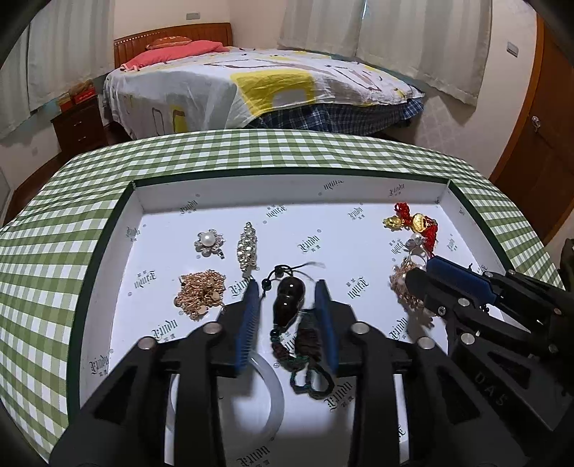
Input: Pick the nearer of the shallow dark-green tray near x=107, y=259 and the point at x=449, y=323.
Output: point at x=449, y=323
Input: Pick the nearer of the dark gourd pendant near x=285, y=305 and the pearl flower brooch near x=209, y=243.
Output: dark gourd pendant
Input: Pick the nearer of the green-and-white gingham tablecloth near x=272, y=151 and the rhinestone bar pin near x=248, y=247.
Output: rhinestone bar pin
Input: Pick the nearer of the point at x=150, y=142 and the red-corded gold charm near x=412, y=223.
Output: red-corded gold charm near x=412, y=223
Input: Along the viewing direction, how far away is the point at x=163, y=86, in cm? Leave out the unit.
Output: 45.4
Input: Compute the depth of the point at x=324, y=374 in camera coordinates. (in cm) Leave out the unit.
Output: 10.2
